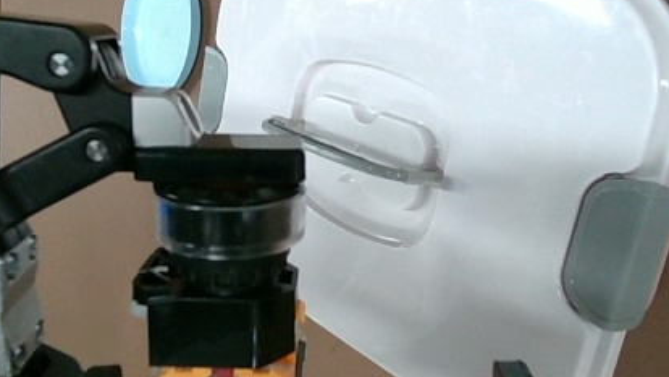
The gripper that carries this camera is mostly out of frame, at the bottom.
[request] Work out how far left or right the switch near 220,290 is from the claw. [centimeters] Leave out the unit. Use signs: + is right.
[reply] -1.9
